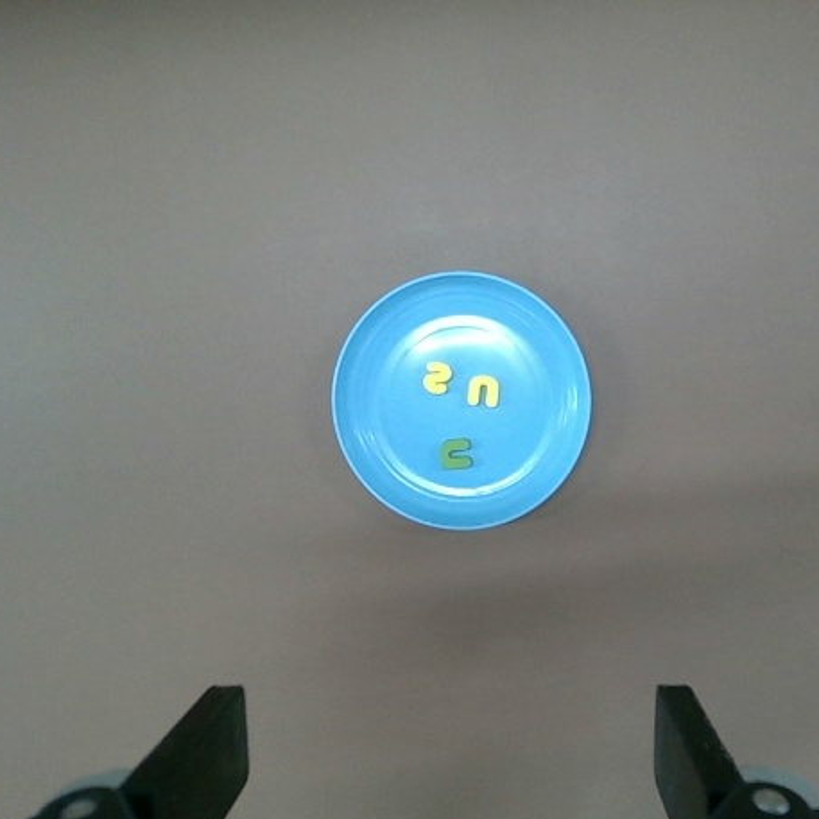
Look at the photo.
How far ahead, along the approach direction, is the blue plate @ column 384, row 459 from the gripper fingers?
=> The blue plate @ column 384, row 459 is 38.7cm ahead.
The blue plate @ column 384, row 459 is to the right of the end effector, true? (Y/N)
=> N
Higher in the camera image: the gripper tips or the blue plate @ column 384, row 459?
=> In the camera image, the blue plate @ column 384, row 459 appears higher than the gripper tips.
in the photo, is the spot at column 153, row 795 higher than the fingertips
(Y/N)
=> N.
